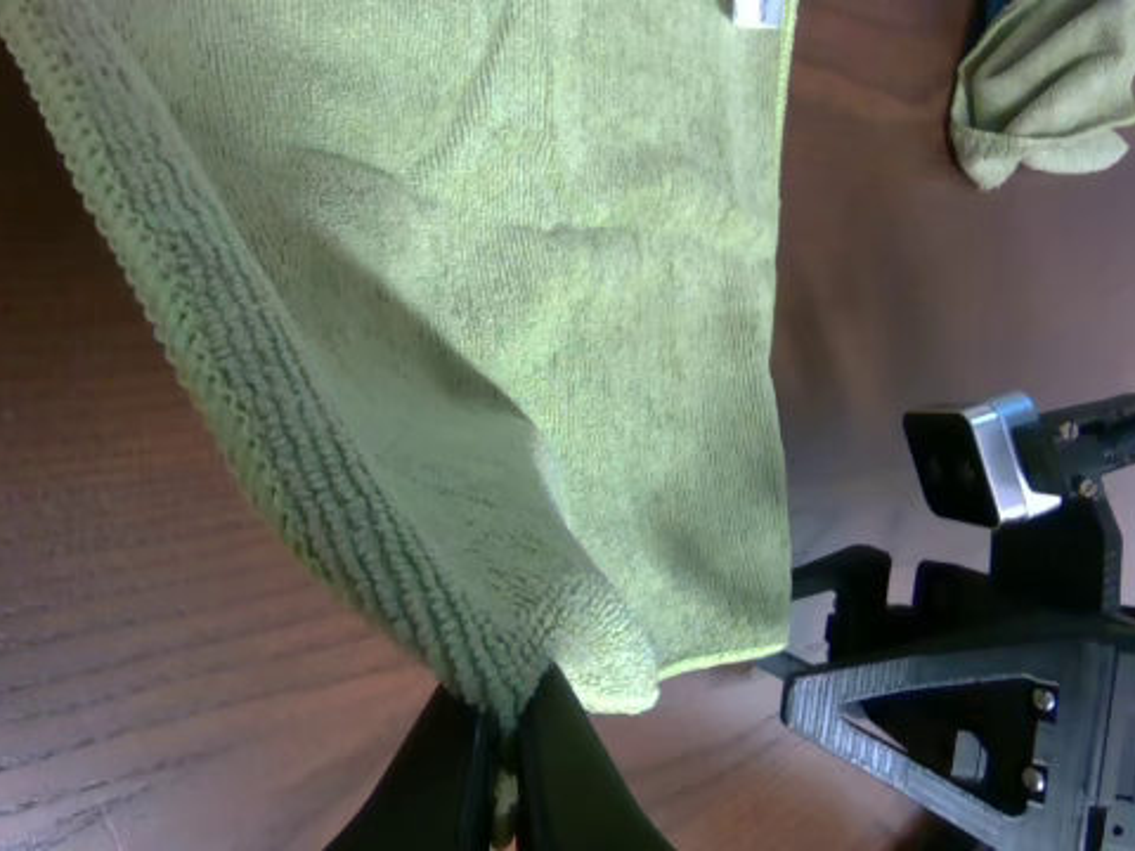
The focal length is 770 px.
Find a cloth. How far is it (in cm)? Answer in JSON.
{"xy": [1055, 60], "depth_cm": 41.8}
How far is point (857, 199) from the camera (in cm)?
37.4
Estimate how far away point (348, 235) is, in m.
0.20
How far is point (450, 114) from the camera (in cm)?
21.8
